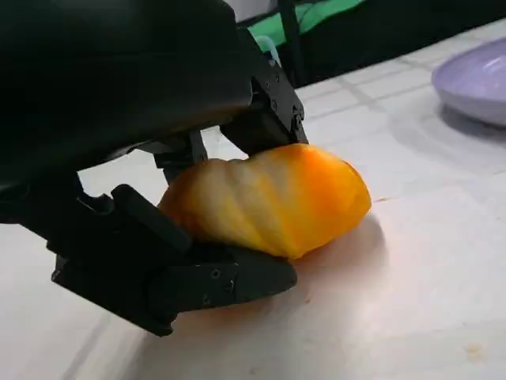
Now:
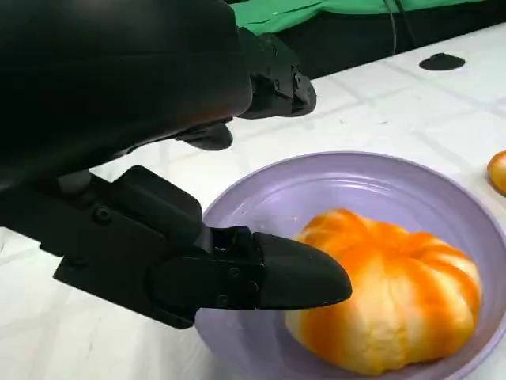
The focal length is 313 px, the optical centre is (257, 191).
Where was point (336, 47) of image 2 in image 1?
out of view
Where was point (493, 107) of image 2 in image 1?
out of view
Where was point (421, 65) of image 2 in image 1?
out of view
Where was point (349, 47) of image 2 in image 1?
out of view
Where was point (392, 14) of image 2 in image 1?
out of view
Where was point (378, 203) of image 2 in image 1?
out of view
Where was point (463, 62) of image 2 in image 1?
out of view
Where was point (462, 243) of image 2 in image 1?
out of view
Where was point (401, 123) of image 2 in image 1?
out of view
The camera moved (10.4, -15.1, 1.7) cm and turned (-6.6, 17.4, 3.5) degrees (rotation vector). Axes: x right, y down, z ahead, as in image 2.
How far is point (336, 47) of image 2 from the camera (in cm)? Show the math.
Match in image 1: out of view, so can't triangulate
Estimated depth ≈ 48.8 cm
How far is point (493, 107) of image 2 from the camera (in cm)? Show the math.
Match in image 1: out of view, so can't triangulate
Estimated depth ≈ 33.2 cm
